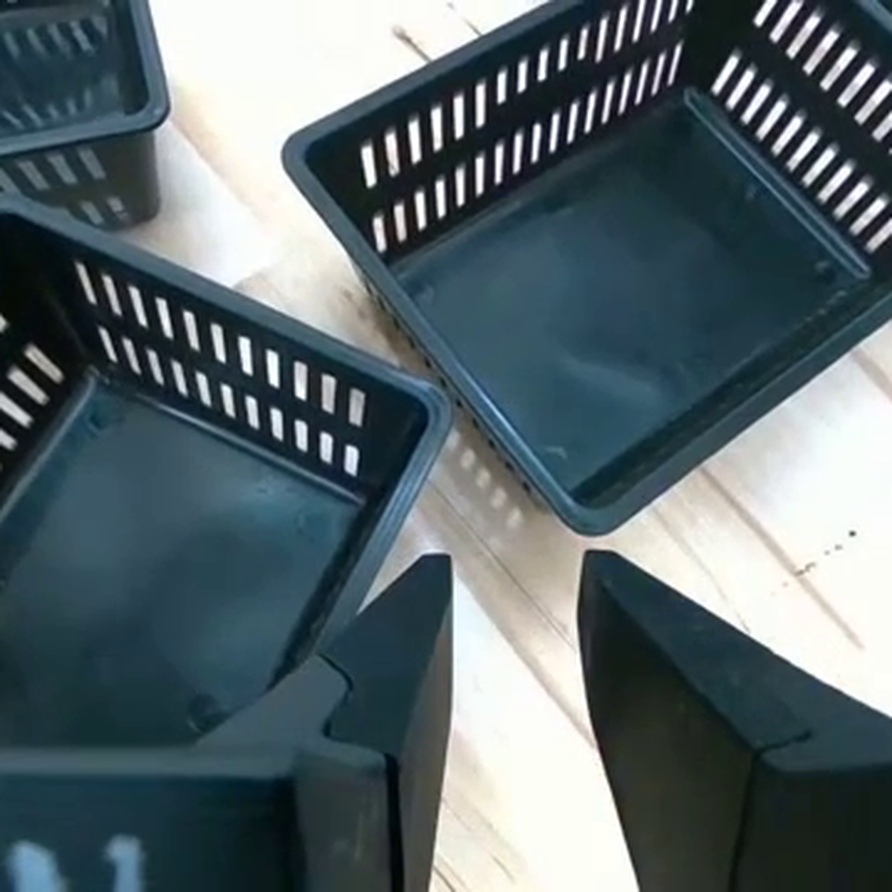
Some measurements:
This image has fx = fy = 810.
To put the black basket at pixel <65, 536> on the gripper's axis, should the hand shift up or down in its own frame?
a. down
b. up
a. down
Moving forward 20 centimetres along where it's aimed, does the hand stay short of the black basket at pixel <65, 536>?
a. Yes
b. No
b. No
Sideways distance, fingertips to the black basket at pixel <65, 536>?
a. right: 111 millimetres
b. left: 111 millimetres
b. left: 111 millimetres
